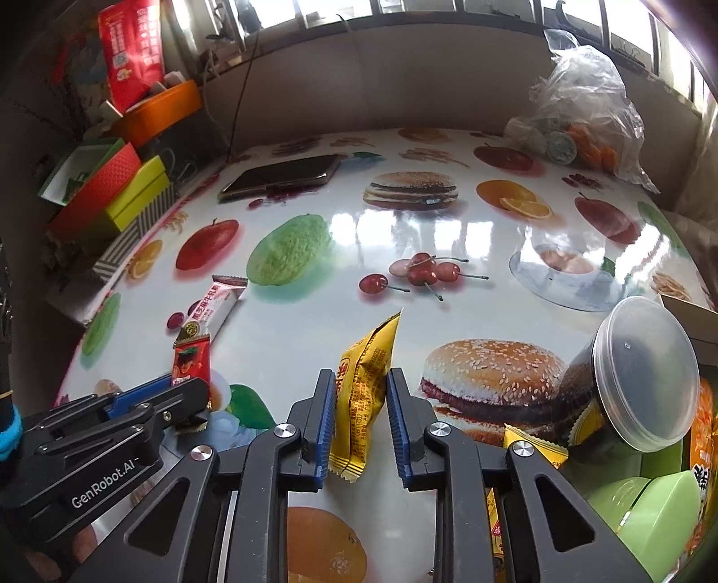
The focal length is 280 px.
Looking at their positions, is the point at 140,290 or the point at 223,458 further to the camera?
the point at 140,290

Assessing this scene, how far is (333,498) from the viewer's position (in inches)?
4.32

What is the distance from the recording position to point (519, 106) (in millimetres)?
311

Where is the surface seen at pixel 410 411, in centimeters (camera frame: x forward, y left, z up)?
(8.9, -1.8, -3.6)

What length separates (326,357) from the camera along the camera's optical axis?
160mm

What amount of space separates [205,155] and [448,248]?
1.937 feet

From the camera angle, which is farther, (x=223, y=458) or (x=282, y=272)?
(x=282, y=272)

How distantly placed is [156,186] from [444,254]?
486mm

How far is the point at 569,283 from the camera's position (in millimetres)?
158

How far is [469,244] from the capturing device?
196mm

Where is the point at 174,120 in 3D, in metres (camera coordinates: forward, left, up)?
(0.359, 0.357, 0.360)

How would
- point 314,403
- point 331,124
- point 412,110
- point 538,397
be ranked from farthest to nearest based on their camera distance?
point 331,124
point 412,110
point 538,397
point 314,403

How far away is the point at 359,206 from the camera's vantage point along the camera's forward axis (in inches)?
9.90

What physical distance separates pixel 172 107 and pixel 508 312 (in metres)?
0.62

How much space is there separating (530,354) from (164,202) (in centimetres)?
56.0

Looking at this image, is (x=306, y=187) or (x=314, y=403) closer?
(x=314, y=403)

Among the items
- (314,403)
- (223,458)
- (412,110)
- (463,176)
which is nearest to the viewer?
(223,458)

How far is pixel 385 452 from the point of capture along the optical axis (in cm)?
12.1

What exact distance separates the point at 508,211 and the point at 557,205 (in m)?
0.07

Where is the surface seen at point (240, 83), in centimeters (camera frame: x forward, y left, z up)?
(38.1, 23.4, 44.3)

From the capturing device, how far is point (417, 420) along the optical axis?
8.3 cm

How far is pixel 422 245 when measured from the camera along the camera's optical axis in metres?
0.20

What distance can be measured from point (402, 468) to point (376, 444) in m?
0.06
